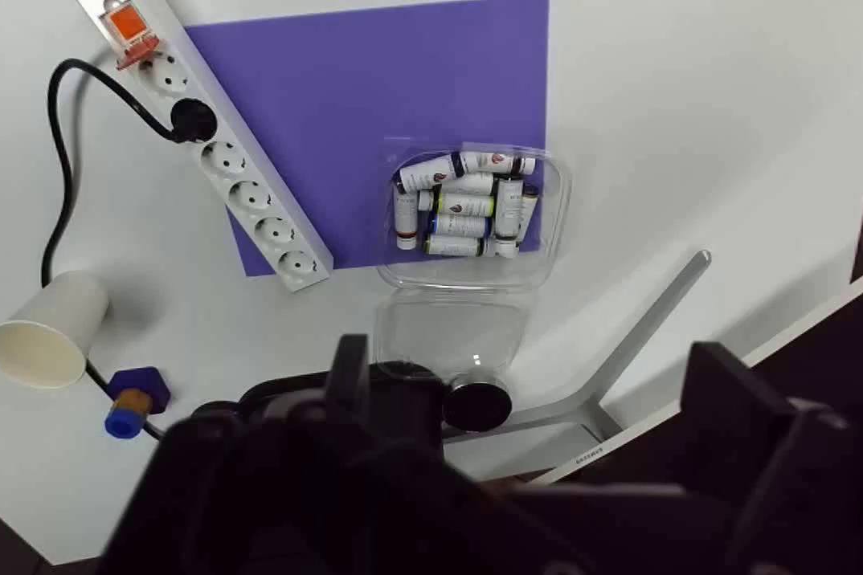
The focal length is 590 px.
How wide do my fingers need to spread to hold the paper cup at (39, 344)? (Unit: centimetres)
Approximately 8.3cm.
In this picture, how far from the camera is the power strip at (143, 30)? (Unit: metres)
About 0.479m from the camera.
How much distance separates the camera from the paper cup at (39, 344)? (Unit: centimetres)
59.2cm.
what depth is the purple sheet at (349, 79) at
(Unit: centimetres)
54.7cm or so.
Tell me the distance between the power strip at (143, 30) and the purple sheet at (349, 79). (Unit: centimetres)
It's about 17.4cm.
